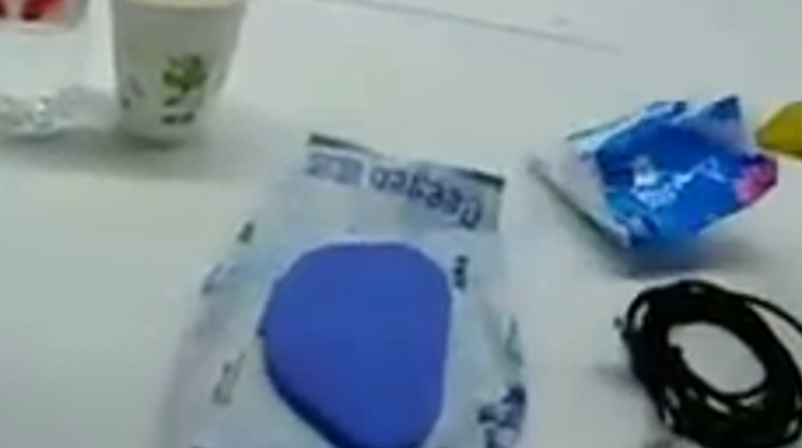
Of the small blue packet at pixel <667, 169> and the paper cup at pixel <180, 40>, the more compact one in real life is the paper cup.
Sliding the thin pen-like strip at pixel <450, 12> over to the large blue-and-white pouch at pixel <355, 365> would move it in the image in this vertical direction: down.
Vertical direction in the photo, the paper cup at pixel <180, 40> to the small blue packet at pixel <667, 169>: down.
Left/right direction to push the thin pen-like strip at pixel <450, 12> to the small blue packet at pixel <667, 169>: right.
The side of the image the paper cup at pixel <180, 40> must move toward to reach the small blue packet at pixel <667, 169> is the right.
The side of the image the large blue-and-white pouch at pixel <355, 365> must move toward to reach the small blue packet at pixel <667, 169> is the right.
